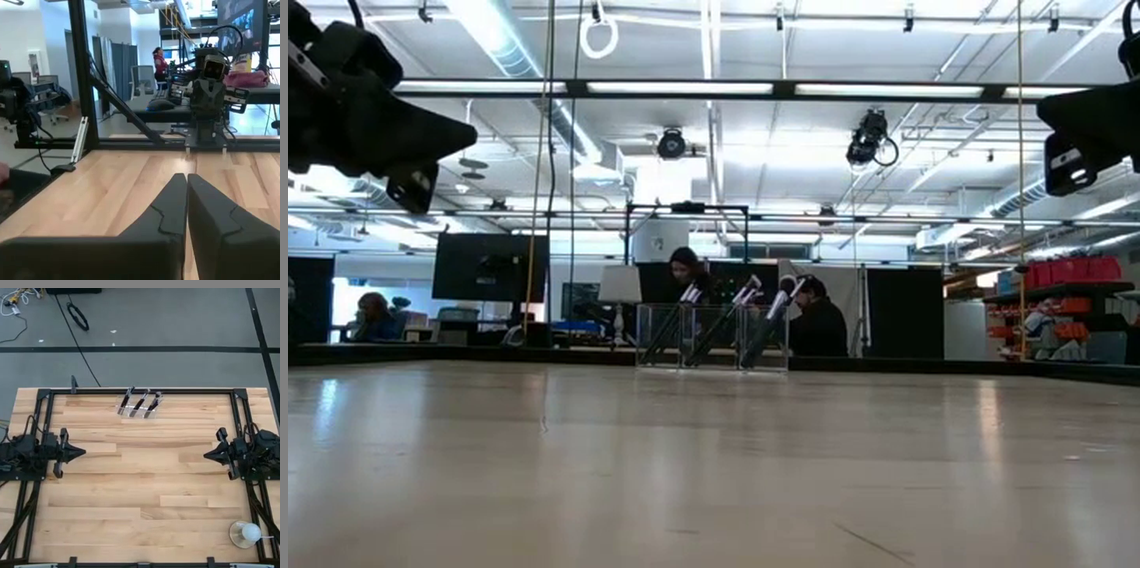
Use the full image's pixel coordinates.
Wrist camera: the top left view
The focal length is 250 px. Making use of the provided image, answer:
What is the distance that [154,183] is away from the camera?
0.565 metres

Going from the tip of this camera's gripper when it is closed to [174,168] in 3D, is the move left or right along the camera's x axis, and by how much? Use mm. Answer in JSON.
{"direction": "right", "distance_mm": 68}

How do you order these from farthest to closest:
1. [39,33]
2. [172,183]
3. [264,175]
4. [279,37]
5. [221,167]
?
[39,33] > [279,37] > [221,167] > [264,175] > [172,183]

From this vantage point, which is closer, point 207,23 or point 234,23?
point 234,23

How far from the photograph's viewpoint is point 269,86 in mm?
1064

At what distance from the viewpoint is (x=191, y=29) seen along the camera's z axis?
4.641 meters

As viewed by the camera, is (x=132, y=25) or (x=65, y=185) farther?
(x=132, y=25)

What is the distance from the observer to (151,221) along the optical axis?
6.4 cm

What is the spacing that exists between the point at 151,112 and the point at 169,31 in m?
4.231

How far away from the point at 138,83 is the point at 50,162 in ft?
14.868

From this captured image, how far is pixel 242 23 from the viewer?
1076 mm

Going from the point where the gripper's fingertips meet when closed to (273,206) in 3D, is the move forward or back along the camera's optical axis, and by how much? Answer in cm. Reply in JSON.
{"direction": "forward", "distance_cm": 32.9}

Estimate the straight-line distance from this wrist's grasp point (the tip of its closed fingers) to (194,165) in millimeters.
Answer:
548

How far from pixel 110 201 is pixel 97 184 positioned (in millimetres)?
84

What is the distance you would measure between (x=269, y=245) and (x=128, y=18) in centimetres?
555.7

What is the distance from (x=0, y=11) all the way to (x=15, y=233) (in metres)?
5.561

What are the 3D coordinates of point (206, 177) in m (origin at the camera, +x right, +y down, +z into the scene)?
(0.156, 0.086, 0.576)

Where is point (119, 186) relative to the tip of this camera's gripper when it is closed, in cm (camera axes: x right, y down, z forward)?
(-6.4, 8.3, 45.4)

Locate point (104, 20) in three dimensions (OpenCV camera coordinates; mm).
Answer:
(-689, -2370, 5078)

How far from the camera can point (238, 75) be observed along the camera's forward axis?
1095mm

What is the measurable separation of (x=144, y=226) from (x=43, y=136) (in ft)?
2.981

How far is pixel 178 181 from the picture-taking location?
0.095 m

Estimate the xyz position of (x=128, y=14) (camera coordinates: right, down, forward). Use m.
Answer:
(-0.227, -2.481, 5.011)

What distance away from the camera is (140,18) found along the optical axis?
5004 millimetres

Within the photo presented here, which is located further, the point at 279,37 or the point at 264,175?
the point at 279,37

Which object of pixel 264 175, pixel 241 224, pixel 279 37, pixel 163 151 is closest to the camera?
pixel 241 224

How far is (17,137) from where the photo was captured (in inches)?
35.77
